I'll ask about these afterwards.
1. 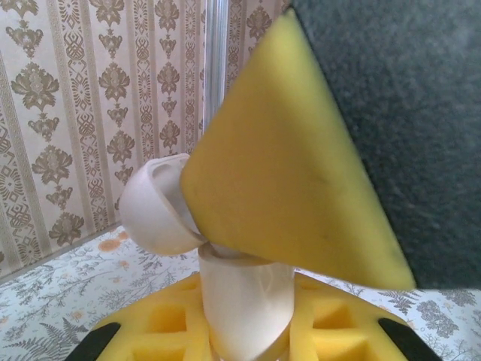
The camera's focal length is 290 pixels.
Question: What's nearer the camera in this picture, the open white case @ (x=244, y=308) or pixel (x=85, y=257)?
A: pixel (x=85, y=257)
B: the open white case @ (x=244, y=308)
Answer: B

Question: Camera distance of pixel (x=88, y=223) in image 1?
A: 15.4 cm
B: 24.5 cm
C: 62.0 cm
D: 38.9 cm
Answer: C

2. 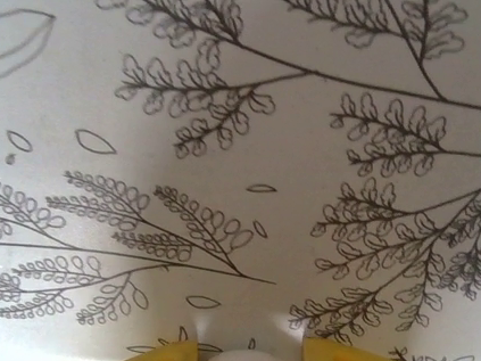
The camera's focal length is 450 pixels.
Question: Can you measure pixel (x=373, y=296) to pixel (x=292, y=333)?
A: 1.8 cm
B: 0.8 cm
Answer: A

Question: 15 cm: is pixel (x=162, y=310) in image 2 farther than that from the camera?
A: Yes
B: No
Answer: B

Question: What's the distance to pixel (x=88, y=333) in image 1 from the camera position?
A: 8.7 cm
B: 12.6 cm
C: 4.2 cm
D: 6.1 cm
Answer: D

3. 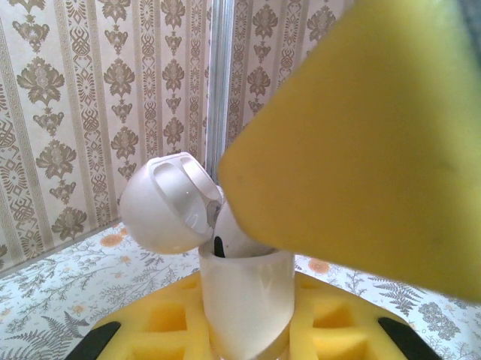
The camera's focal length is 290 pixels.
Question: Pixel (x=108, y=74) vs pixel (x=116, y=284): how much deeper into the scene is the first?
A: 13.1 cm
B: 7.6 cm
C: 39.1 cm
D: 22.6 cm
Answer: B

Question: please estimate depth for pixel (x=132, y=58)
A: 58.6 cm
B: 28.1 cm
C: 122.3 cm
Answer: A

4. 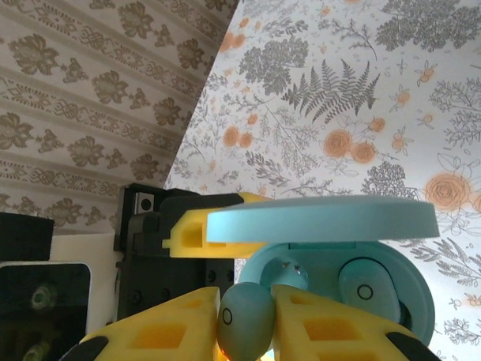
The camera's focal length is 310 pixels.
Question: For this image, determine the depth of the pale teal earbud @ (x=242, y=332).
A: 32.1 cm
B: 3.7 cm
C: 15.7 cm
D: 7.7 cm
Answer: D

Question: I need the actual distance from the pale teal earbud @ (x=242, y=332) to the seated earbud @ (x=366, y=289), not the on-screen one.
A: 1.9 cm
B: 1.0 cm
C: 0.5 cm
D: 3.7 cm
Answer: D

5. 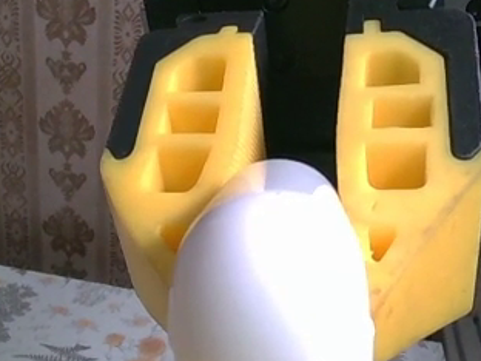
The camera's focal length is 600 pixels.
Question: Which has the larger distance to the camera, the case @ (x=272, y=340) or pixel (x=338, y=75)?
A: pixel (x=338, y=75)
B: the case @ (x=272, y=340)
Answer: A

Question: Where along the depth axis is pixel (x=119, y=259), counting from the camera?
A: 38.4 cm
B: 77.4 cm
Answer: B

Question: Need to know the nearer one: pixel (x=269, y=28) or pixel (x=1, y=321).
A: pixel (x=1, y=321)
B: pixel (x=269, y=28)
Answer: B

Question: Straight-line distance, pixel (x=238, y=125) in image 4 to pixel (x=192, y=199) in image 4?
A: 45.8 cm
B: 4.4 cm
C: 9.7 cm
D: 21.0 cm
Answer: A

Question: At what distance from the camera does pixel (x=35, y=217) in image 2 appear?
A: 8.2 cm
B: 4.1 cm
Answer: A

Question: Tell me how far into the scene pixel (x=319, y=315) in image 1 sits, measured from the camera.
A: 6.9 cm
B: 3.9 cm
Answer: A

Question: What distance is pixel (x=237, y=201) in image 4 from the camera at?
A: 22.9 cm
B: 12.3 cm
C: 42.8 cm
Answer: B

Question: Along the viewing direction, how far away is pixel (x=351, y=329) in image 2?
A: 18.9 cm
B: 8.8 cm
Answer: B

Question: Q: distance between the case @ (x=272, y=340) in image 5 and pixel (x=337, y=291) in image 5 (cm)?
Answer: 0.8 cm

